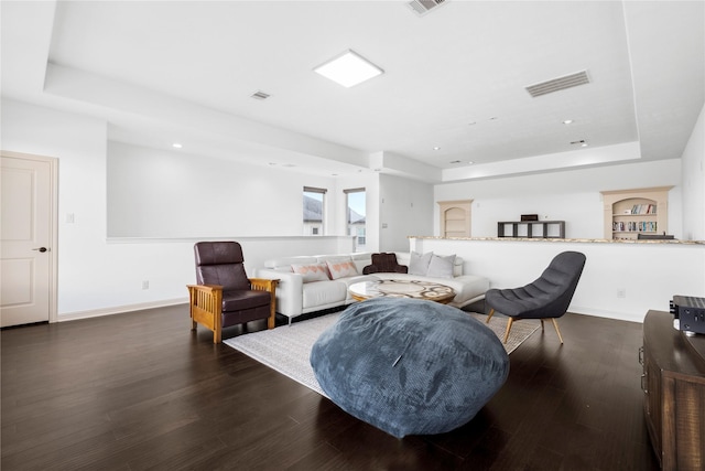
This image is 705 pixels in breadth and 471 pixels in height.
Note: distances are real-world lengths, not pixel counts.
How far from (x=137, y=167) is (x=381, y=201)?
15.7 ft

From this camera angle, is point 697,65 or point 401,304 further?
point 697,65

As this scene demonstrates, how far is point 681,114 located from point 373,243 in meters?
5.26

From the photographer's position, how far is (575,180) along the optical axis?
7277 mm

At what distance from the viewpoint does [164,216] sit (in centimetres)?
620

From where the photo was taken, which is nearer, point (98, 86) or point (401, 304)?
point (401, 304)

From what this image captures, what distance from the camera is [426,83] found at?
3.75 meters

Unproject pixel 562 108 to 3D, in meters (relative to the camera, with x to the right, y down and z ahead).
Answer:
(2.81, -1.70, 4.47)

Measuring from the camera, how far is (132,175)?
5.80m

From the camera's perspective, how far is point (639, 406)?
7.15ft

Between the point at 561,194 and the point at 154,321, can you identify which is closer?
the point at 154,321

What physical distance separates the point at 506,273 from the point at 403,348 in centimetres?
429

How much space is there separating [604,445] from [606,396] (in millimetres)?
669

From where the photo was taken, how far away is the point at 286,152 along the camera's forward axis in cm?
577

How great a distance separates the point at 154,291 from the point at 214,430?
12.2 feet

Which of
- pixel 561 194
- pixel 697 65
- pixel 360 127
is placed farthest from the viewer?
pixel 561 194

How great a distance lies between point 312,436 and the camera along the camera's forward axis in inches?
73.2

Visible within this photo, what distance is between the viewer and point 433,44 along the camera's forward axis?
9.77 feet

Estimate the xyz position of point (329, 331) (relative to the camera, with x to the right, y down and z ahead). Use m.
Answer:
(-0.15, 0.65, 2.25)

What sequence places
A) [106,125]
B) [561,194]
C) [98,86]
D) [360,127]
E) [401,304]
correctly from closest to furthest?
[401,304], [98,86], [106,125], [360,127], [561,194]

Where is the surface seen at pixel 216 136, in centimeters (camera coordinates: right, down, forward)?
(-195, -142, 480)

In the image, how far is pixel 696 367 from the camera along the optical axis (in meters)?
1.40

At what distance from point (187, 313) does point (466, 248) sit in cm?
460
